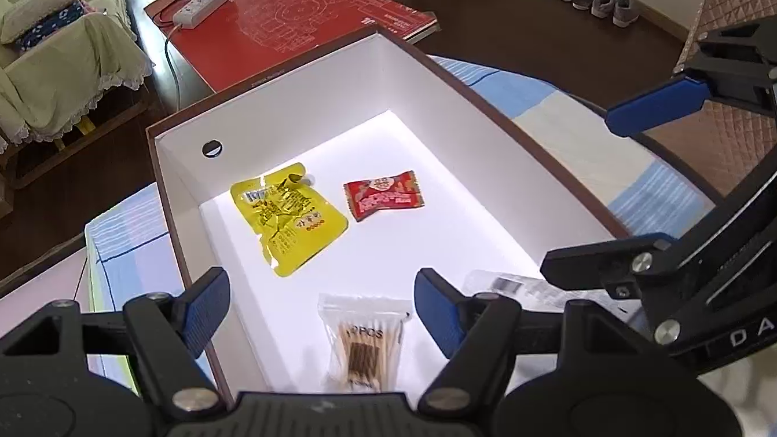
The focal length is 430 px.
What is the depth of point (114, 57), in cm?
167.1
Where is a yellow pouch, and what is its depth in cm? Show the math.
Location: (288, 217)
Endpoints: (255, 234), (316, 190)
Size in the image = √((316 - 255)² + (234 - 190)²) = 75 px
Real size ≈ 7.1 cm
Depth = focal length × real size / size in the image = 430 × 7.1 / 75 = 40.7 cm
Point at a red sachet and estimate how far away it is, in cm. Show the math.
Location: (382, 196)
Endpoints: (348, 203), (419, 186)
Size in the image = √((419 - 348)² + (203 - 186)²) = 73 px
Real size ≈ 6.9 cm
Depth = focal length × real size / size in the image = 430 × 6.9 / 73 = 40.6 cm
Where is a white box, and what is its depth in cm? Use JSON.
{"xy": [446, 127], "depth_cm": 36.9}
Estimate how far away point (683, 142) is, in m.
0.72
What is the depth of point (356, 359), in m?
0.29
